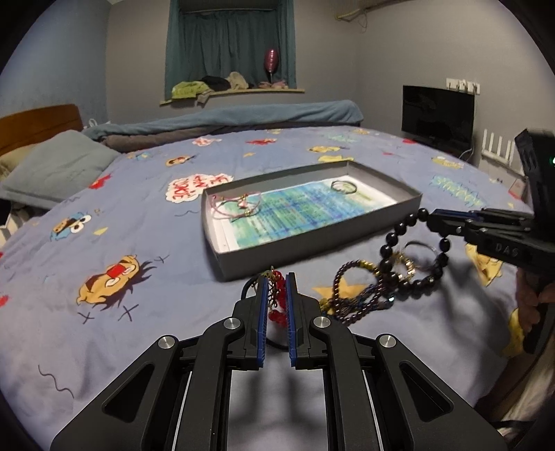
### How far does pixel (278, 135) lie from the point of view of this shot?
36.2 in

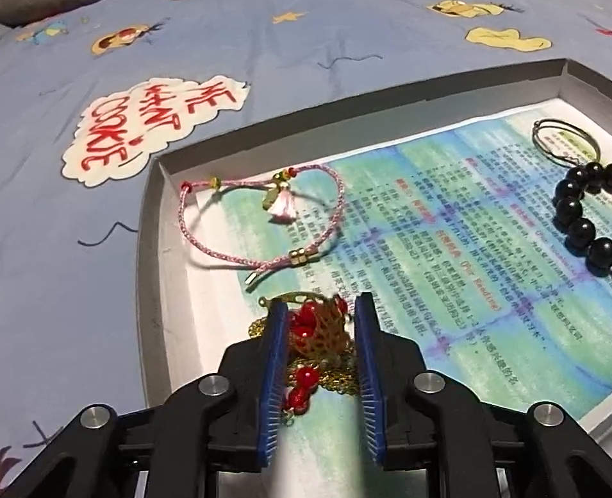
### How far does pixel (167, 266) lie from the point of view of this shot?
6.3 in

